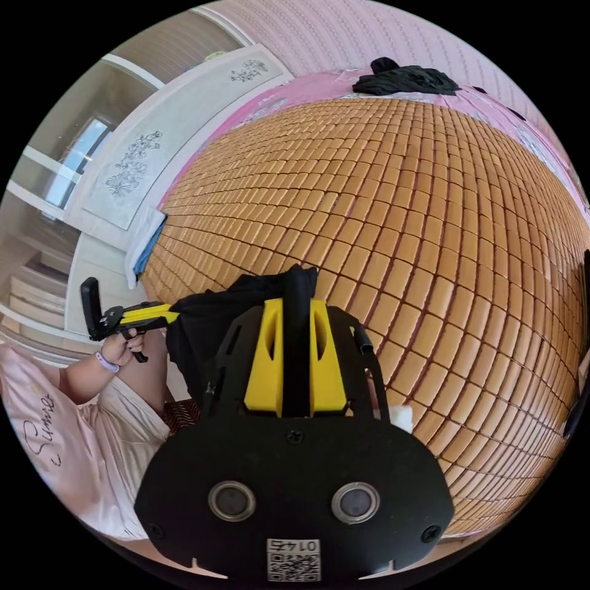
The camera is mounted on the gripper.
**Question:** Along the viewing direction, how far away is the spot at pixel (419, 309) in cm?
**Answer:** 13.3

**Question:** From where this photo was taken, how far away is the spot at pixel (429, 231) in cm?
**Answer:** 14.3

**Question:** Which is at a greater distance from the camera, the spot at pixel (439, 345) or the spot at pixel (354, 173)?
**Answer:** spot at pixel (354, 173)

